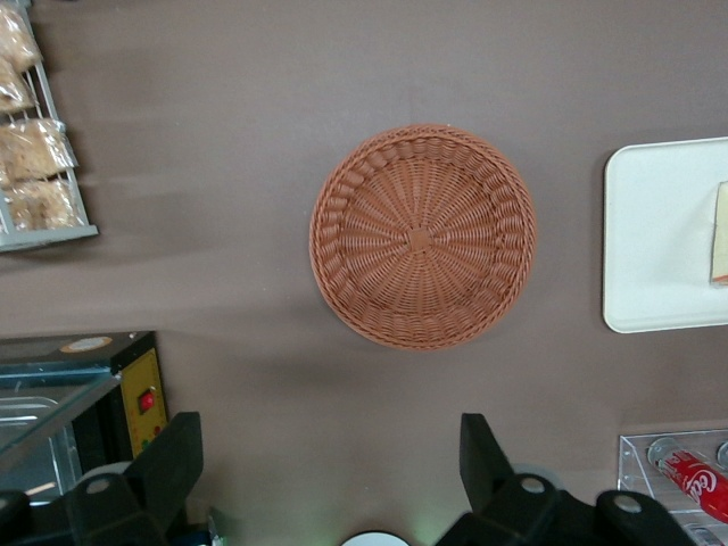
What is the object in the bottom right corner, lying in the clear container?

It is a red Coca-Cola bottle.

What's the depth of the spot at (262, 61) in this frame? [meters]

It's roughly 0.580 metres from the lens.

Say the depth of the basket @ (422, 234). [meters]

The depth is 0.612 metres.

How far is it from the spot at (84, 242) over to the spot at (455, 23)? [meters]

About 0.591 metres.

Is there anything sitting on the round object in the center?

No, the round object in the center is empty.

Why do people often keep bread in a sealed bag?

A sealed bag helps stop the bread from drying out and going stale.

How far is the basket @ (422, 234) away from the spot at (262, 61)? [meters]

~0.314 metres

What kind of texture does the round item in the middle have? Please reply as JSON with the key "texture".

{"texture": "woven wicker"}

